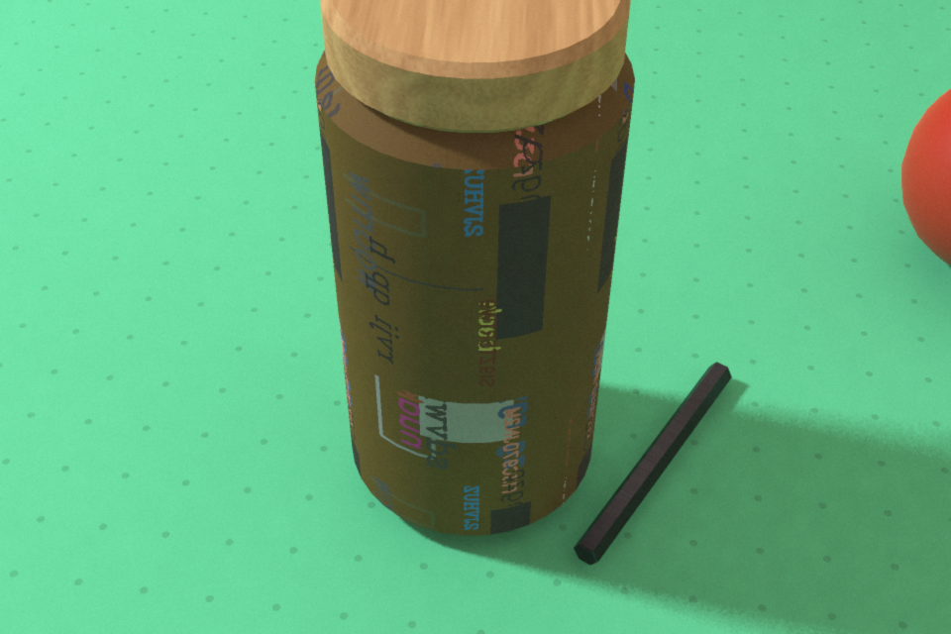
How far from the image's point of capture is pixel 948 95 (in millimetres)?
361

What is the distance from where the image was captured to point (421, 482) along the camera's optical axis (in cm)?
29.0

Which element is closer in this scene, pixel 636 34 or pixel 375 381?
pixel 375 381

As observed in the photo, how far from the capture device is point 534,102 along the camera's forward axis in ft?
0.707

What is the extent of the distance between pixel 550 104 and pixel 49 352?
0.662ft

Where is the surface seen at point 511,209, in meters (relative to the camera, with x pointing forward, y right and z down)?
(0.228, 0.007, -0.021)

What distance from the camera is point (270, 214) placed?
40.0 centimetres

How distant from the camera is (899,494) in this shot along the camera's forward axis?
318 mm

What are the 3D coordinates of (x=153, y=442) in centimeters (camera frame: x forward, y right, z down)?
(32.9, -8.9, 3.5)

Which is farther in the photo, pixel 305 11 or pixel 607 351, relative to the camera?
pixel 305 11

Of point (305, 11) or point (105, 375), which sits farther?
point (305, 11)

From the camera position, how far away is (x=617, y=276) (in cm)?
37.9

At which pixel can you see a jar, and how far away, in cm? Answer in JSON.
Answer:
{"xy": [474, 244], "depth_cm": 23.3}

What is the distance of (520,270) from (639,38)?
0.270 metres

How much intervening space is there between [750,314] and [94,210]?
0.218 m

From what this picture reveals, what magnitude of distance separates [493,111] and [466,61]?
0.034ft

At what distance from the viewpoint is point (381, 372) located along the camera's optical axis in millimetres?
270

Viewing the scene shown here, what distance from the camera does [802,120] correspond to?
442 millimetres
